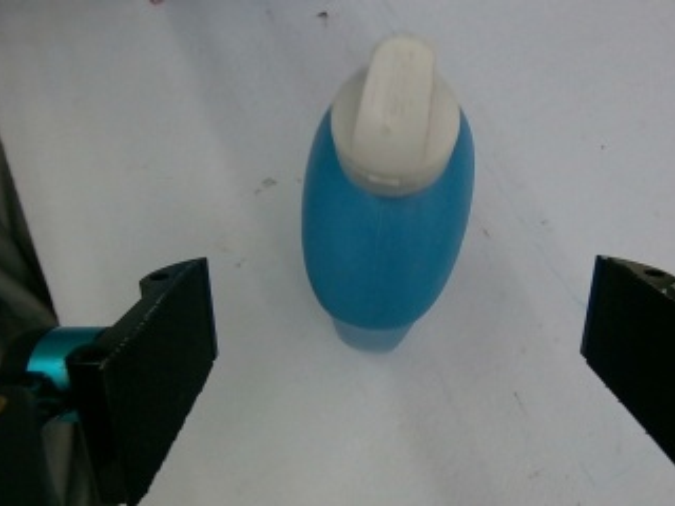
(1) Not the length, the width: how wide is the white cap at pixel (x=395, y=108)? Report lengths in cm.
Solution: Roughly 3.1 centimetres.
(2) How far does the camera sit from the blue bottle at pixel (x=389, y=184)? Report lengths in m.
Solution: I'd estimate 0.115 metres.
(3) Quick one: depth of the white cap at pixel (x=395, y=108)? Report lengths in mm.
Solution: About 107 millimetres.
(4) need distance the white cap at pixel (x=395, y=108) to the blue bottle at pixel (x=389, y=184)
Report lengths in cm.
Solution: I'd say 1.8 centimetres.
